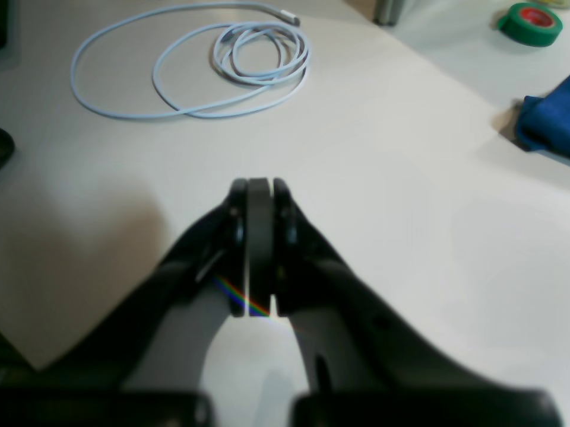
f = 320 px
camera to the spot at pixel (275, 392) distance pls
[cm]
18.1 cm
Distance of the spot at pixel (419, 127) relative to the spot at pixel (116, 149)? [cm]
26.7 cm
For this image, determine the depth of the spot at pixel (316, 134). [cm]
28.4 cm
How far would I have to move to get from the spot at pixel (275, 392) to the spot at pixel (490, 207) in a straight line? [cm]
19.2 cm
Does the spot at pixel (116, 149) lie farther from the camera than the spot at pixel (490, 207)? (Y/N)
Y
